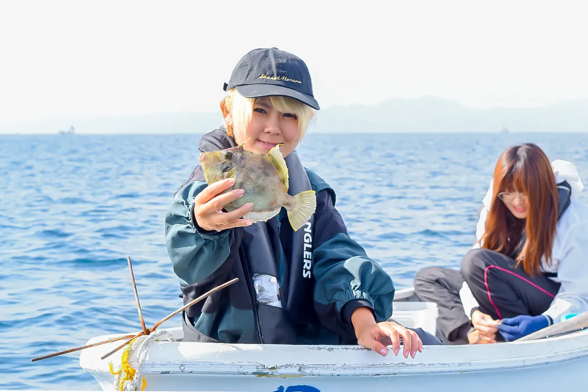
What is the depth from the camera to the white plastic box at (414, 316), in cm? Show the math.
Edges: (390, 317), (437, 317)
Real size parallel to the image plane ≈ 35.3 cm
Size in the image = 437 − 390 = 47 px
Focal length ≈ 620 px
Depth = focal length × real size ÷ size in the image = 620 × 35.3 ÷ 47 = 465.7 cm
